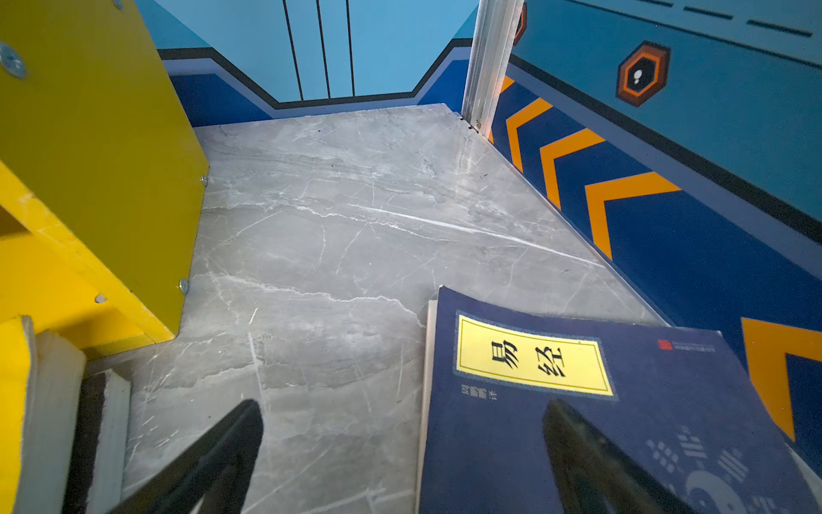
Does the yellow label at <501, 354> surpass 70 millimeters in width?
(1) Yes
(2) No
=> (2) No
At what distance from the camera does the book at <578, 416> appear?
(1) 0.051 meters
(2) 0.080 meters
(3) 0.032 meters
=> (2) 0.080 meters
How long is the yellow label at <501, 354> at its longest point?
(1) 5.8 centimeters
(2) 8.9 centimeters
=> (2) 8.9 centimeters
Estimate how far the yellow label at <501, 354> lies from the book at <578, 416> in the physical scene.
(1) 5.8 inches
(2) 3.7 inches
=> (2) 3.7 inches
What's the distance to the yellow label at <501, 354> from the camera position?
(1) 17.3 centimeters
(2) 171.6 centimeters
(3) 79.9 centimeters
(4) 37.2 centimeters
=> (1) 17.3 centimeters
